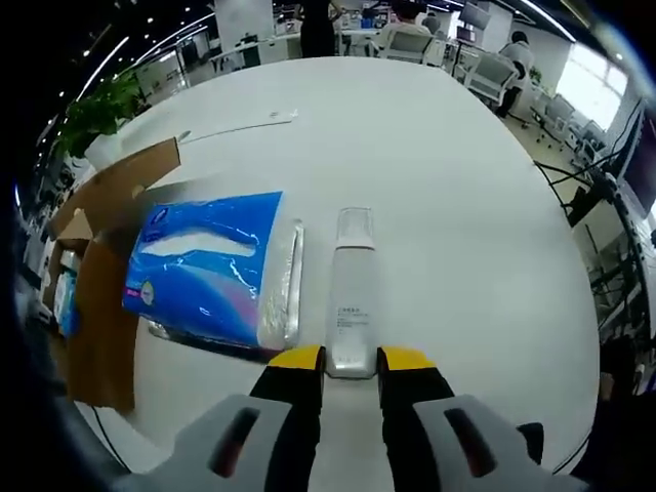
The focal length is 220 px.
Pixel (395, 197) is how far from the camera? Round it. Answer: Maybe 0.21 m.
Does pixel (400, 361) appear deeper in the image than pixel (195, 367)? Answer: nope
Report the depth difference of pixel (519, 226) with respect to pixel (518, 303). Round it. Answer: Pixel (519, 226) sits 0.04 m further back.
